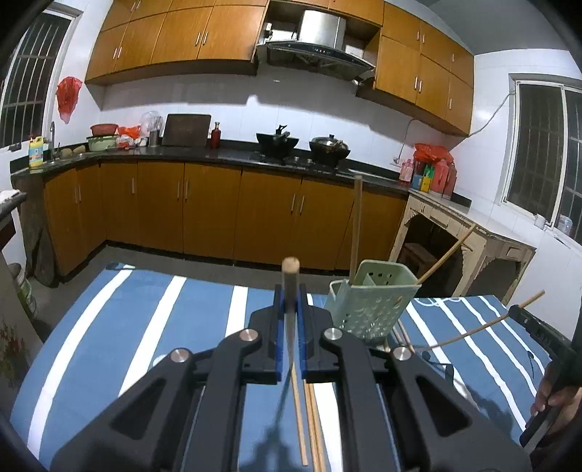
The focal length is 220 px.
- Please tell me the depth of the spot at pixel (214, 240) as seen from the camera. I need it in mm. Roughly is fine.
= 1512
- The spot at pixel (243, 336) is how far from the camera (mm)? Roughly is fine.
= 77
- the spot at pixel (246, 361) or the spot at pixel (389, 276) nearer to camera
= spot at pixel (246, 361)
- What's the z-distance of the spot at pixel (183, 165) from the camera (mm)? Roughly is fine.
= 1261
